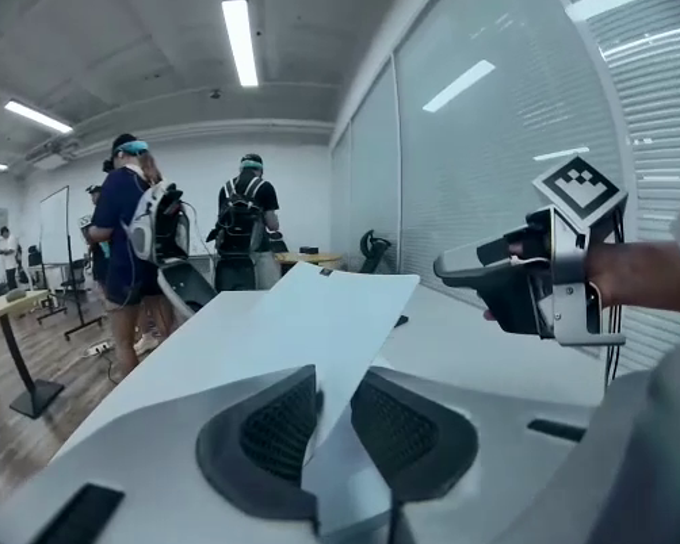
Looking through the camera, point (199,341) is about 43.0 centimeters away.
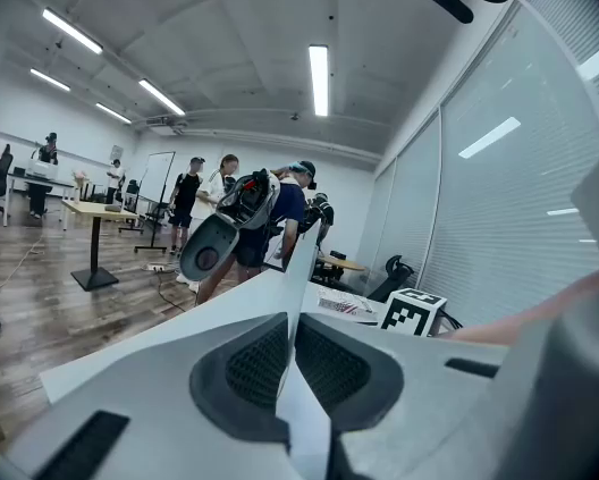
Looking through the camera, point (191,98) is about 284.6 centimeters away.
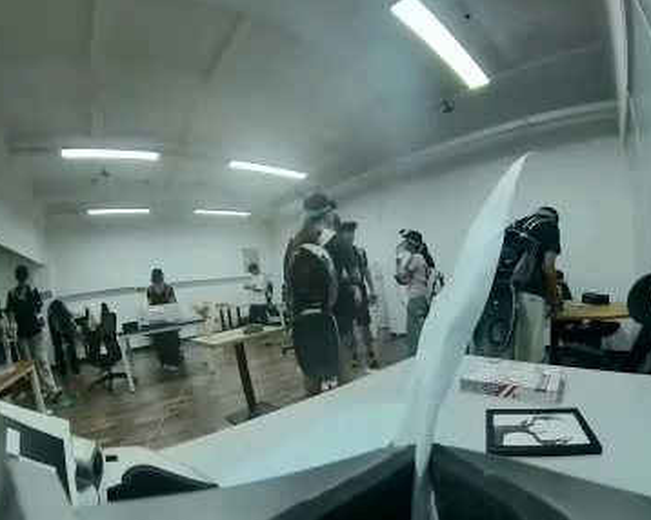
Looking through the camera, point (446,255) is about 364.8 centimeters away.
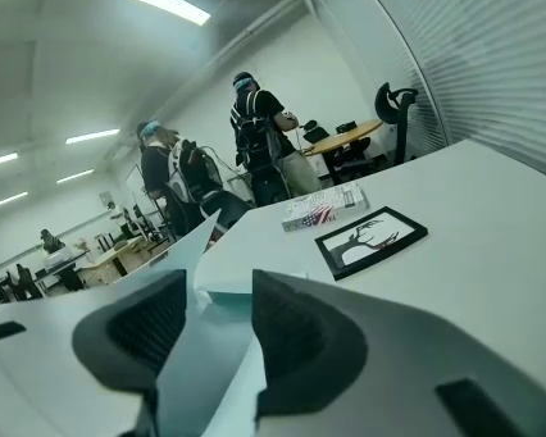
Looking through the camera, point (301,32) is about 221.3 centimeters away.
